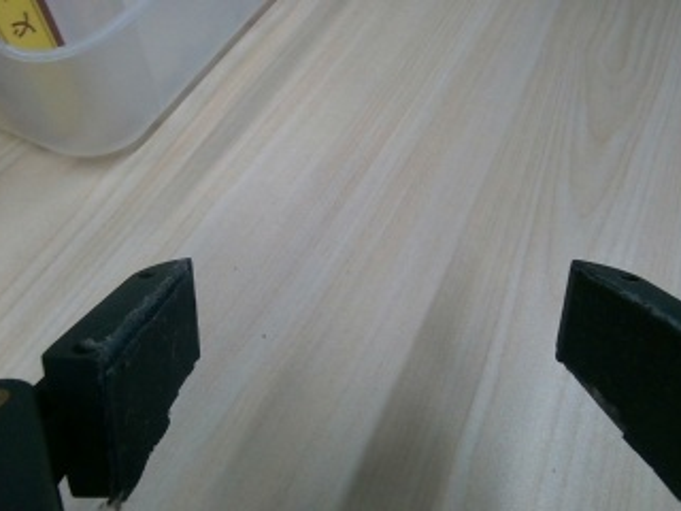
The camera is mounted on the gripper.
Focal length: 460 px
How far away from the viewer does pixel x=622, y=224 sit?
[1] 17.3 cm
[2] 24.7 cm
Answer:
1
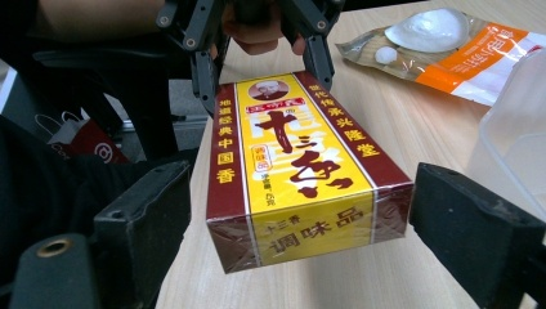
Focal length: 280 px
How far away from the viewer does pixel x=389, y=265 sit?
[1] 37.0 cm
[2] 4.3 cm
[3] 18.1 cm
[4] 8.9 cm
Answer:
3
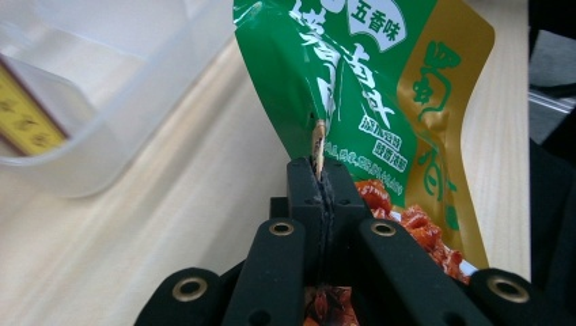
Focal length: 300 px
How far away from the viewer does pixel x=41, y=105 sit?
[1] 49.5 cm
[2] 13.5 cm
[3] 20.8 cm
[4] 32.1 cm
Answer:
2
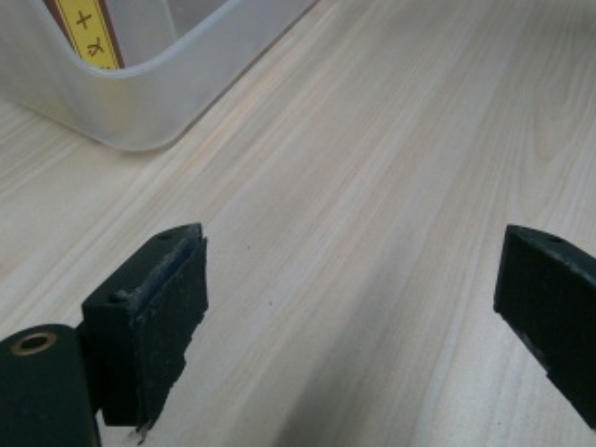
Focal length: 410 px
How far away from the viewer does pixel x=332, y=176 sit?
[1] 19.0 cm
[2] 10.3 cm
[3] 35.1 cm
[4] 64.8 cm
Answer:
1
